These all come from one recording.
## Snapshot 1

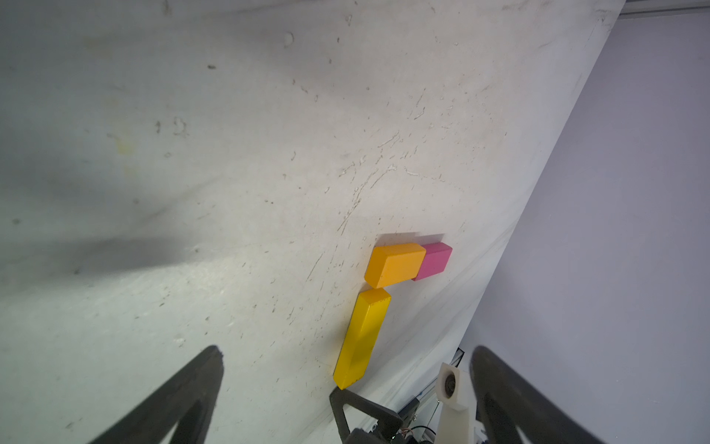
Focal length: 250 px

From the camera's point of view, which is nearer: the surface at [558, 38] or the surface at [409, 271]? surface at [409, 271]
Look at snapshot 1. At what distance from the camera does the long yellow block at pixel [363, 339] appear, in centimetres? 22
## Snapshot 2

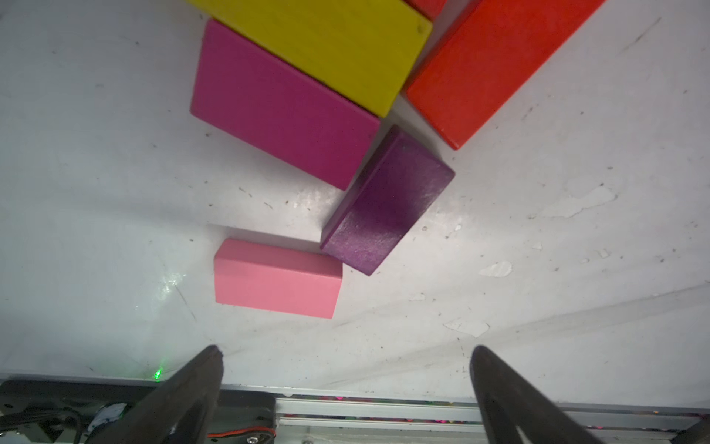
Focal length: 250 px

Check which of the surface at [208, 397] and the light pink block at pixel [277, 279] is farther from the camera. light pink block at pixel [277, 279]
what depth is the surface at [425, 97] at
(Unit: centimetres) 8
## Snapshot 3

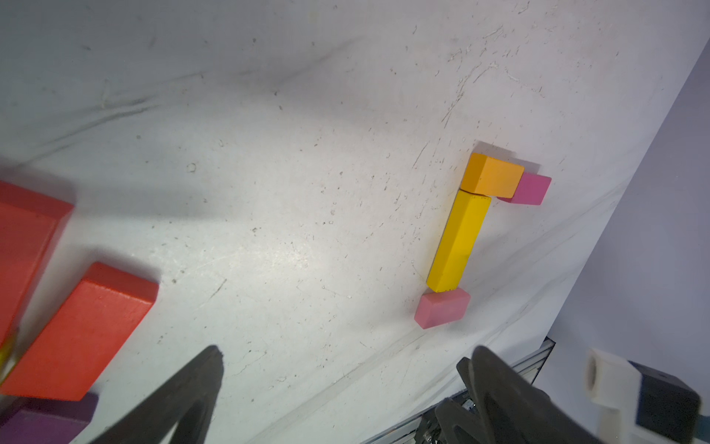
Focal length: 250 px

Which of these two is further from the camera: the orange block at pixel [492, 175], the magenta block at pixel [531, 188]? magenta block
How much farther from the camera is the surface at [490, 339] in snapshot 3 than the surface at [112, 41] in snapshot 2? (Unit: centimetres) 30
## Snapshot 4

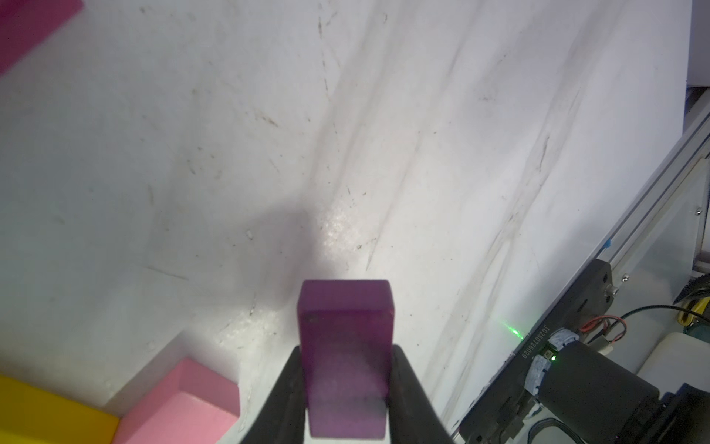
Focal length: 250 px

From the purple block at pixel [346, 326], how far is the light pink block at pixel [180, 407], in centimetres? 7
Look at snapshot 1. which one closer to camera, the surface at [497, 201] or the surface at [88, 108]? surface at [88, 108]
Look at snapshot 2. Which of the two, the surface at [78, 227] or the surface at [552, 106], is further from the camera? surface at [78, 227]
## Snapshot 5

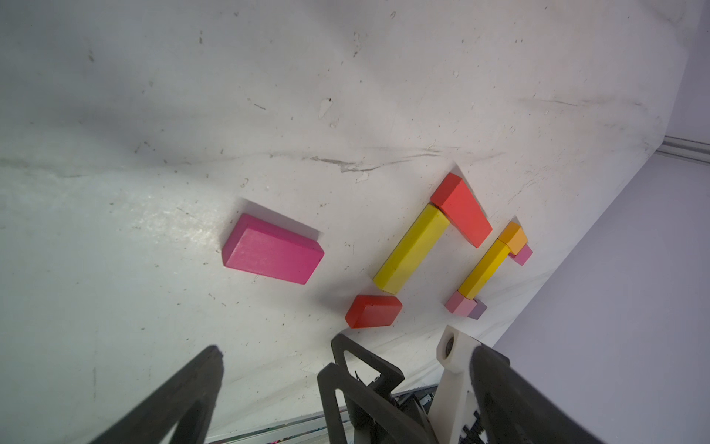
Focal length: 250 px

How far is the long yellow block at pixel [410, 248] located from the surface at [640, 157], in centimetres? 67
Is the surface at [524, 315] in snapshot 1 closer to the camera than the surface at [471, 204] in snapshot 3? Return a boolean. False
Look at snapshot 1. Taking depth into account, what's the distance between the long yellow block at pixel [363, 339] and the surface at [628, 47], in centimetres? 63
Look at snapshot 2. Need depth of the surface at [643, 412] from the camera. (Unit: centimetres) 23
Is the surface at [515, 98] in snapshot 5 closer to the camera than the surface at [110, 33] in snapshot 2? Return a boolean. False
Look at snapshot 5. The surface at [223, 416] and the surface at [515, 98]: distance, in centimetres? 39
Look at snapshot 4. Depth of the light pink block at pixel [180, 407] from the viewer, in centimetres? 9
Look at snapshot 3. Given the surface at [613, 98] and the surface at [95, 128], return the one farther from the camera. surface at [613, 98]
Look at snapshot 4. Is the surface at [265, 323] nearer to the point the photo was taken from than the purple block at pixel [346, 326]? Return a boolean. False
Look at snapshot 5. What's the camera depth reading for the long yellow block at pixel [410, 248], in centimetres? 23
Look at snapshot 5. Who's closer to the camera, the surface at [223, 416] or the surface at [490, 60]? surface at [490, 60]
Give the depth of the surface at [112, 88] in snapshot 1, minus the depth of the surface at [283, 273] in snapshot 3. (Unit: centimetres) -9
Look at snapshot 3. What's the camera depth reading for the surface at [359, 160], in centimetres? 16
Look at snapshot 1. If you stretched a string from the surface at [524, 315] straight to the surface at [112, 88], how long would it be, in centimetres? 69
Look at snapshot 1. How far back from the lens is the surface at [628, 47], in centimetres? 42
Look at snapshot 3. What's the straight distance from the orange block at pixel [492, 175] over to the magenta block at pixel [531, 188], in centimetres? 7
